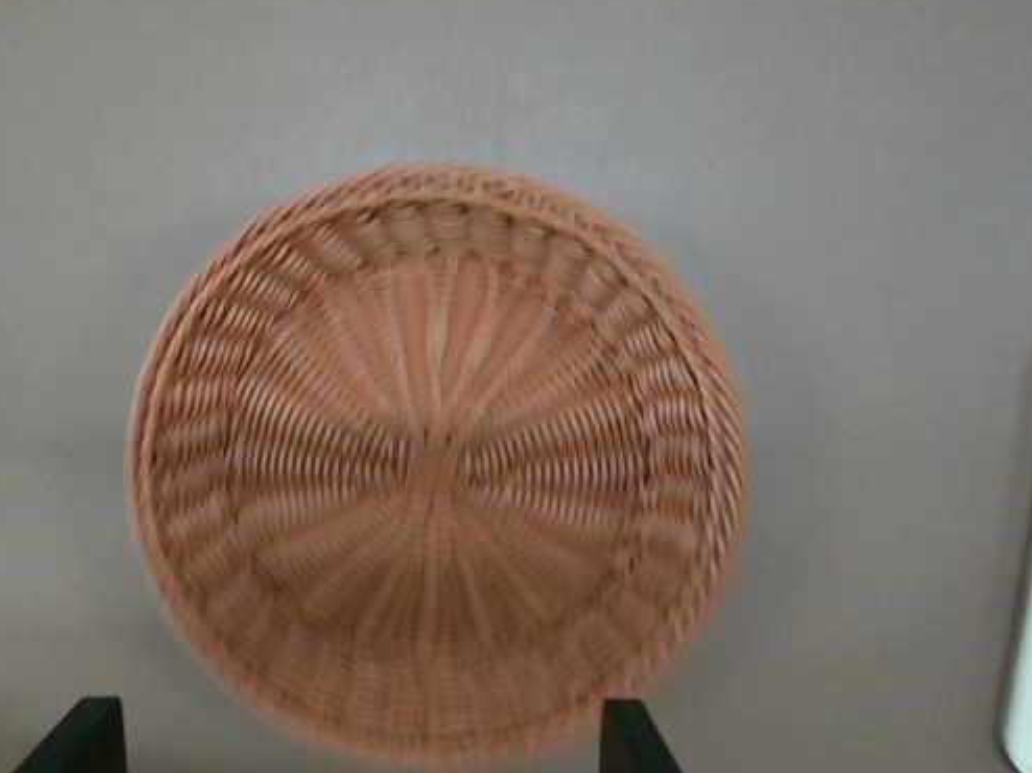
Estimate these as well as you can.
[request] Width of the basket greater than 20 centimeters? (yes/no)
[reply] Yes.
[request] From this vantage point, how far off is the basket?
[reply] 42.1 centimeters.
